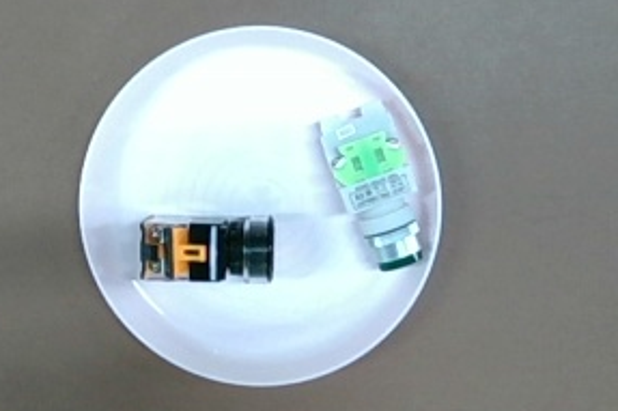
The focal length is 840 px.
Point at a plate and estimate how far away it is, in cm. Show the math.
Location: (212, 136)
Edge pixels: (80, 206), (440, 206)
Size in pixels = 440 − 80 = 360 px
True size ≈ 18.3 cm
Depth = focal length × true size / size in pixels = 840 × 18.3 / 360 = 42.7 cm
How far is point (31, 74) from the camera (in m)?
0.437
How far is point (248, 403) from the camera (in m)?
0.455
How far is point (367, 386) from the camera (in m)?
0.451
